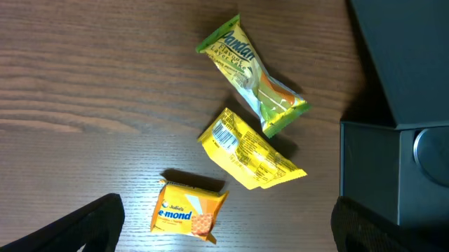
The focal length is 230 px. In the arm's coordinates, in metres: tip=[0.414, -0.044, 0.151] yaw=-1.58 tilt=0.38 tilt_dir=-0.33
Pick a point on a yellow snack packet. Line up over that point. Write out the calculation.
Yellow snack packet: at (237, 149)
Spot straight below the gripper: (208, 146)
Offset right in the image: about 0.028 m
Offset up in the image: about -0.002 m
Image right, in the arm's axes = (cos(yaw), sin(yaw)) = (cos(-1.58), sin(-1.58)) = (-0.009, -1.000)
Image up, in the arm's axes = (-sin(yaw), cos(yaw)) = (1.000, -0.009)
Move = offset right * image right + offset up * image up = 0.028 * (-0.009, -1.000) + (-0.002) * (1.000, -0.009) = (-0.002, -0.028) m
New position = tip + move = (0.414, -0.044) + (-0.002, -0.028) = (0.412, -0.072) m
Length of the move = sqrt((-0.002)^2 + (-0.028)^2) = 0.028 m
Lined up before moving (within 0.02 m)? 0.028 >= 0.02, so no
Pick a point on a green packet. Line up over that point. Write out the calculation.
Green packet: at (276, 103)
Spot straight below the gripper: (208, 146)
Offset right in the image: about 0.066 m
Offset up in the image: about 0.044 m
Image right, in the arm's axes = (cos(yaw), sin(yaw)) = (cos(-1.58), sin(-1.58)) = (-0.009, -1.000)
Image up, in the arm's axes = (-sin(yaw), cos(yaw)) = (1.000, -0.009)
Move = offset right * image right + offset up * image up = 0.066 * (-0.009, -1.000) + 0.044 * (1.000, -0.009) = (0.043, -0.066) m
New position = tip + move = (0.414, -0.044) + (0.043, -0.066) = (0.457, -0.110) m
Length of the move = sqrt(0.043^2 + (-0.066)^2) = 0.079 m
Lined up before moving (within 0.02 m)? 0.079 >= 0.02, so no
